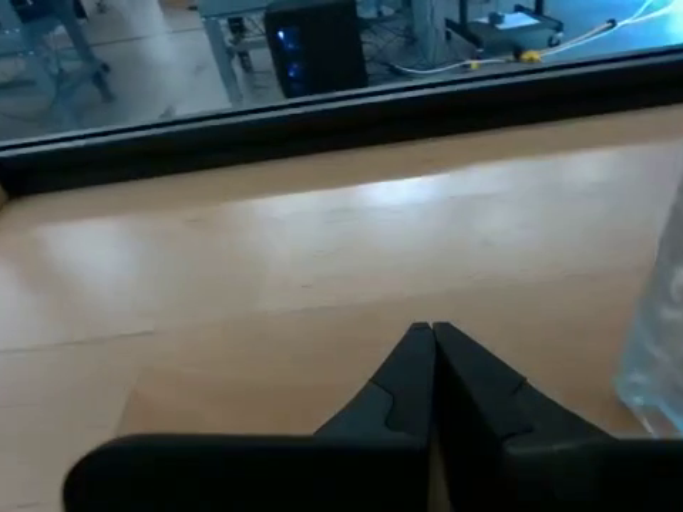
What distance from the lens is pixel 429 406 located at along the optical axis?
0.214ft

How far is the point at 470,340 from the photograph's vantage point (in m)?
0.091

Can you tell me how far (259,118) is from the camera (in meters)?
0.216

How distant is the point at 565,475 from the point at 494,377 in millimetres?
33

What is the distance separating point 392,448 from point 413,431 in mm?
26

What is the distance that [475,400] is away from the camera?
2.64 inches

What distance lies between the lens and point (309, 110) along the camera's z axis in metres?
0.212

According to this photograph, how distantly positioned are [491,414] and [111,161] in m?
0.219

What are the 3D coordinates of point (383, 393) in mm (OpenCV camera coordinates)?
(6, 21, 68)

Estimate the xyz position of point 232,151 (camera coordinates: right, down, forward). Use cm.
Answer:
(-5.1, -5.0, 22.5)

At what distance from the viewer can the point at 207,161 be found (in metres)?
0.226

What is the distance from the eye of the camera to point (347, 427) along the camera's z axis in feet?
0.194

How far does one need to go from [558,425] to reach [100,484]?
52 mm

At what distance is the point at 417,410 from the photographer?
0.063 m

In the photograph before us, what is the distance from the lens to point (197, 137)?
8.67 inches

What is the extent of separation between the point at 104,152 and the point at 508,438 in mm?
224

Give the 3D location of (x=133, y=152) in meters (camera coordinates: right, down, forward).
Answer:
(-0.097, -0.048, 0.225)

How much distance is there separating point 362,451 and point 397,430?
2.6 centimetres
